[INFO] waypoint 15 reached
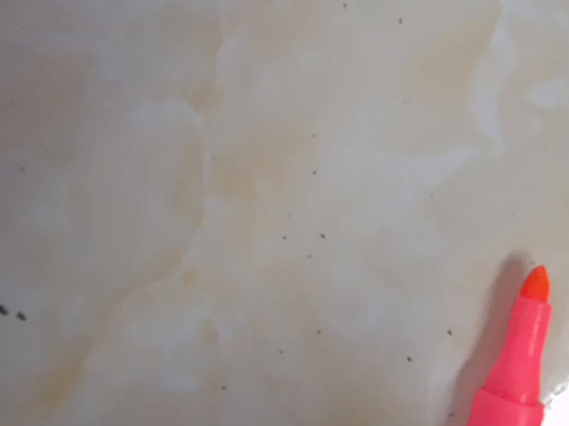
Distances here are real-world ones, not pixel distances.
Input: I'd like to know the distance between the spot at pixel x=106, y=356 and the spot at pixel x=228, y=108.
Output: 5.5 centimetres.
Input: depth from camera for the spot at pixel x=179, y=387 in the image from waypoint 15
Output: 12.0 centimetres.
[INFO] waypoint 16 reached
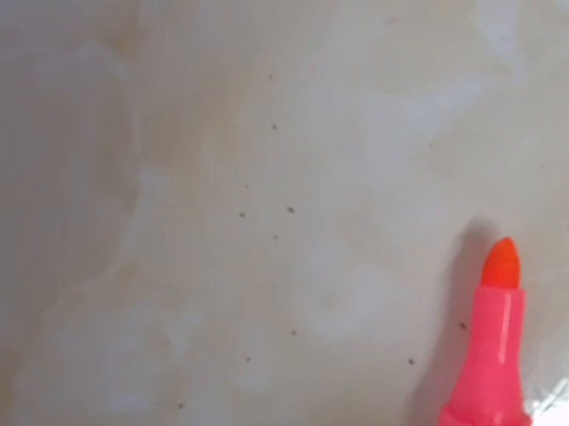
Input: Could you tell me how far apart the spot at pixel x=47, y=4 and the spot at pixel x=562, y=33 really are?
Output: 8.2 centimetres.
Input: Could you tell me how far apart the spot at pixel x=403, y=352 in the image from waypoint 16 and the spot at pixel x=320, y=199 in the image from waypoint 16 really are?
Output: 2.8 centimetres.
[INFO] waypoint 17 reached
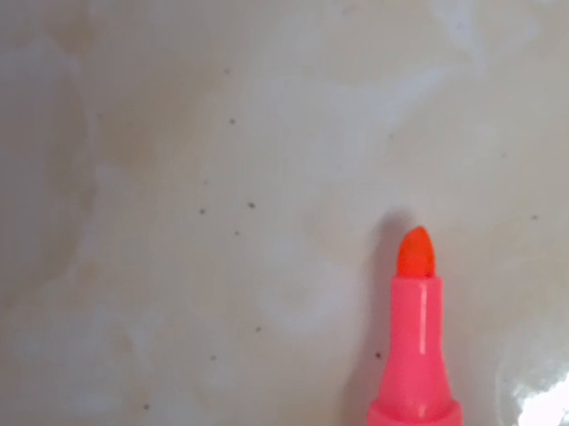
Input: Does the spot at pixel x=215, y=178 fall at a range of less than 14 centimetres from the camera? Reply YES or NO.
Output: YES.
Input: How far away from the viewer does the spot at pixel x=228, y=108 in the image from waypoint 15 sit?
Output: 12.3 centimetres.
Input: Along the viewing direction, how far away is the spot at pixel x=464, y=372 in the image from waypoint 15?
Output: 11.3 centimetres.
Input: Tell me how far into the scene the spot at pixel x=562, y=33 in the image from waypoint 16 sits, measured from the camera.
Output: 8.5 centimetres.
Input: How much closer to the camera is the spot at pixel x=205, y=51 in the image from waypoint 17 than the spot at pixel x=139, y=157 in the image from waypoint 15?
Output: 3.0 centimetres.
